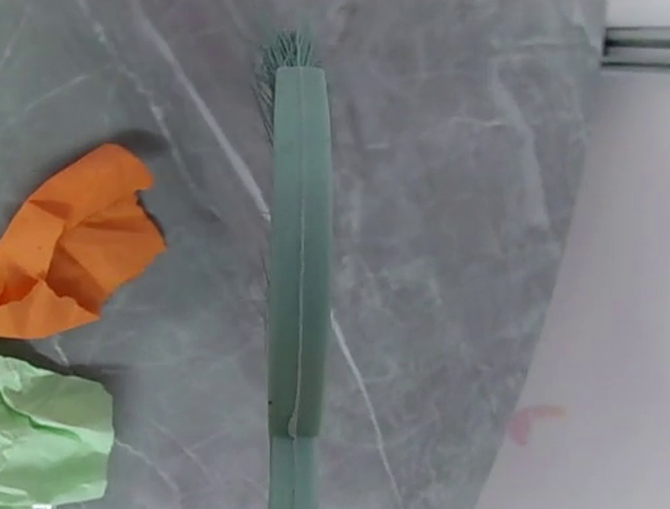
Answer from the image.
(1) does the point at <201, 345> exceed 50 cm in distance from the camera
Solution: No
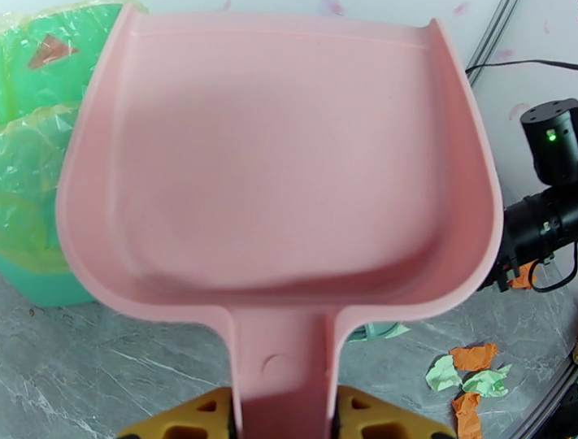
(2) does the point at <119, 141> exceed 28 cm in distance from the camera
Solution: No
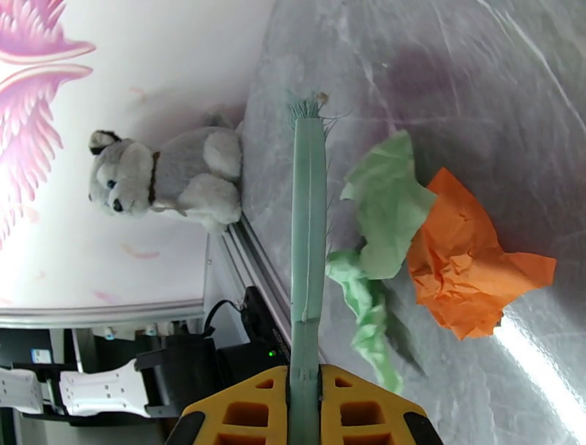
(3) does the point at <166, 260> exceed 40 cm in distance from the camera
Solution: Yes
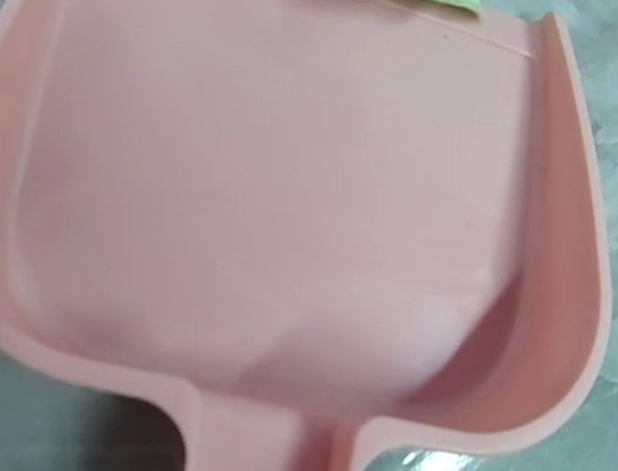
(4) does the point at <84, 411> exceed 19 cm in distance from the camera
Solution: No
